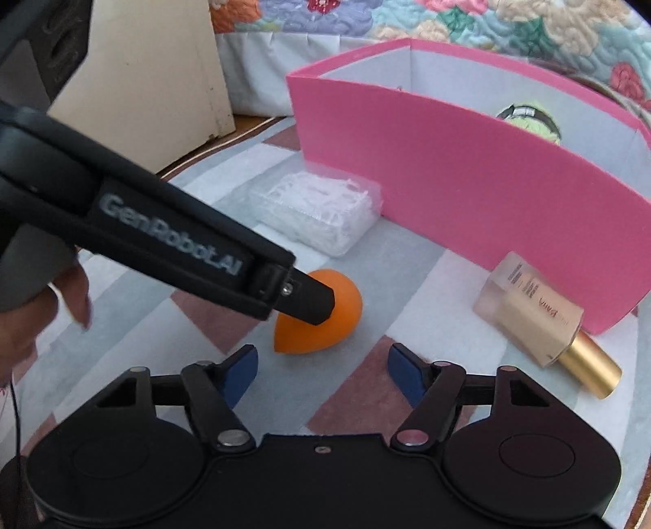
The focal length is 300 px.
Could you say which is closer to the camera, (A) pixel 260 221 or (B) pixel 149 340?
(B) pixel 149 340

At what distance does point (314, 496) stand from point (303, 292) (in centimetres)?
8.7

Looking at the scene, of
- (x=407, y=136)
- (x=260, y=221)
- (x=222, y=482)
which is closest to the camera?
(x=222, y=482)

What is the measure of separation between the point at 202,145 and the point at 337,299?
354mm

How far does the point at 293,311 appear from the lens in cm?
12.3

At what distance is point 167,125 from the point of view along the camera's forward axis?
12.33 inches

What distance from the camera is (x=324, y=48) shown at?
325 millimetres

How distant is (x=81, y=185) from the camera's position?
42 millimetres

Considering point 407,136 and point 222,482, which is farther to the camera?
point 407,136

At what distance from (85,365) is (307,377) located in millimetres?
171

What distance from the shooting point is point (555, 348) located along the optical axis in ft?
0.42

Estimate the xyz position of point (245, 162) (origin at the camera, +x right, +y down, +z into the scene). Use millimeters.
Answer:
(-90, -137, 322)

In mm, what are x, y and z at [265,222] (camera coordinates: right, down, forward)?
(-48, -48, 241)

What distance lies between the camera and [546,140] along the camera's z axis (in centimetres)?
10.4

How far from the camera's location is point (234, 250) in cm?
7.0

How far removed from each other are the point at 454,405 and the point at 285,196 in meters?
0.20

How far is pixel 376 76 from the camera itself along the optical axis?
267 mm

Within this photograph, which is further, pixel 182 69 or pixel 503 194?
pixel 182 69

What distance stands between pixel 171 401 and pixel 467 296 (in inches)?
7.02

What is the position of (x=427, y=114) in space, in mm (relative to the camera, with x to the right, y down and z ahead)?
(58, -93, 144)

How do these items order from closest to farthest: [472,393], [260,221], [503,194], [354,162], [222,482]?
[222,482] → [472,393] → [503,194] → [354,162] → [260,221]

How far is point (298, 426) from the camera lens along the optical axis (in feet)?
0.47

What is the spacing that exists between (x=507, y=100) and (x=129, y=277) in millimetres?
420
